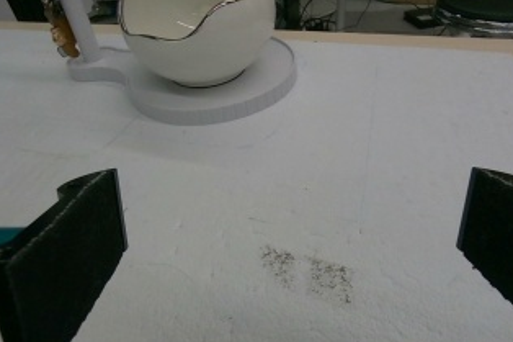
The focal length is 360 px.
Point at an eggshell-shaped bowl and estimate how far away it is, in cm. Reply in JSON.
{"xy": [211, 49], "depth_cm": 27.2}
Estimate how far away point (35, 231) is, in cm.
6.1
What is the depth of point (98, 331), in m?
0.175
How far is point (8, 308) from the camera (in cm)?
5.3
